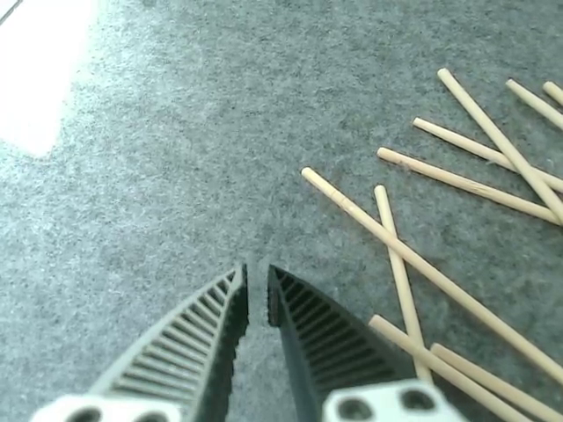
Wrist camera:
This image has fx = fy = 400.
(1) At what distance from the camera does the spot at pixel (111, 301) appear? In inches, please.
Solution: approximately 7.2 in
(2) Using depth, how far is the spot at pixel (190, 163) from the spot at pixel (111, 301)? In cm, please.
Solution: approximately 8.1 cm
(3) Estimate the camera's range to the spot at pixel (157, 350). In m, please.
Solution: approximately 0.096 m
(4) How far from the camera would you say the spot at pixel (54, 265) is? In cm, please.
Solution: approximately 19.2 cm
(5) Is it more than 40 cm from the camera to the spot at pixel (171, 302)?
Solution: no
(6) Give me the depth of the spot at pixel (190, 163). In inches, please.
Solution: approximately 8.5 in
